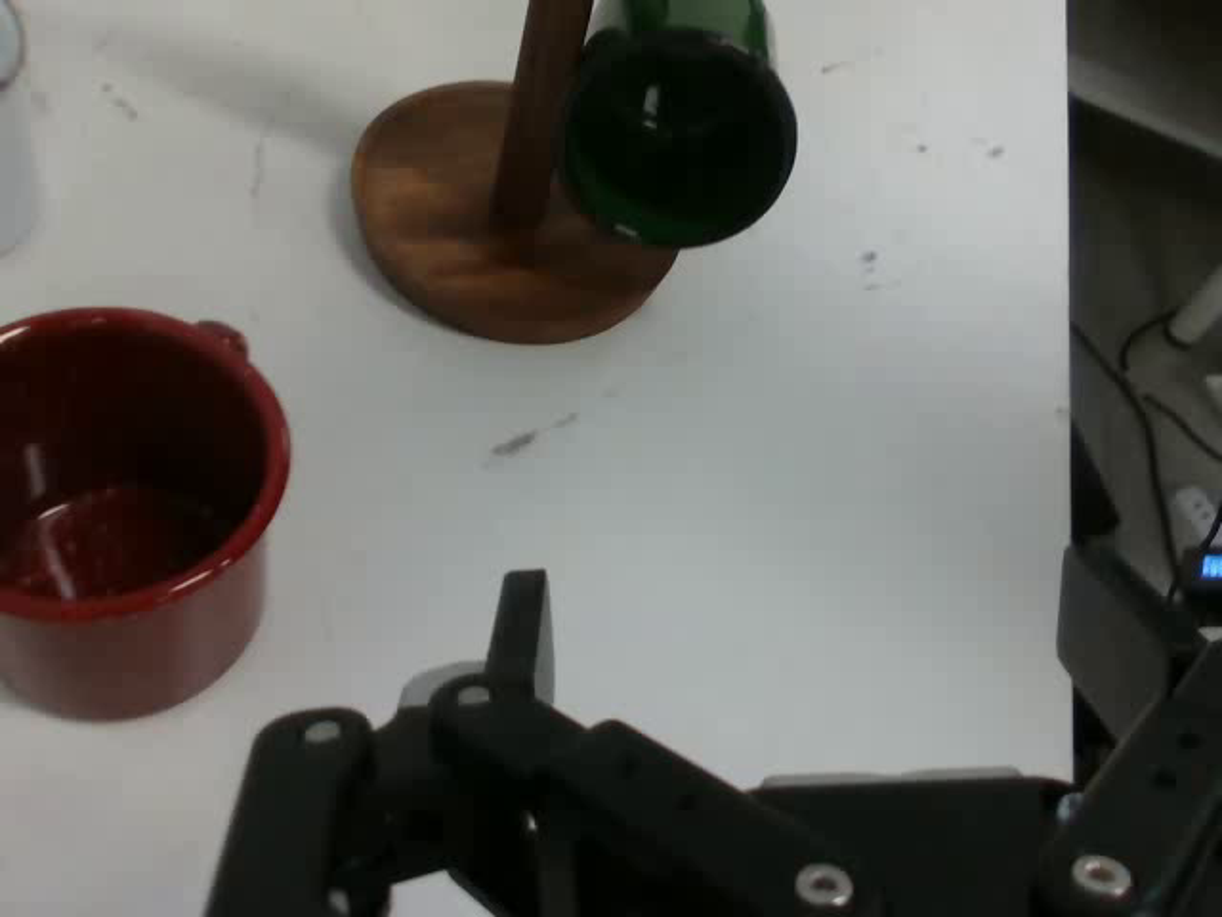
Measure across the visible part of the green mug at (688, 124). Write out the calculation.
True size ≈ 8.6 cm
Edges: (566, 124), (795, 124)
Apparent size = 795 - 566 = 229 px
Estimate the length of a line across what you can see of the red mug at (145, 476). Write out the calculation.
True size ≈ 12.4 cm
Edges: (145, 312), (145, 713)
Apparent size = 713 - 312 = 401 px
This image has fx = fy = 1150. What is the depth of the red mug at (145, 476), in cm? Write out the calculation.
Distance from the camera = focal length × true size / apparent size = 1150 × 12.4 / 401 = 35.6 cm
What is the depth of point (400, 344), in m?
0.468
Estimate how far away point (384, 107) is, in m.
0.540
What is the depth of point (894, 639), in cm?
45.5
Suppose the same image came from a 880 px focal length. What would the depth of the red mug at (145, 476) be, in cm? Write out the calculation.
Distance from the camera = focal length × true size / apparent size = 880 × 12.4 / 401 = 27.2 cm
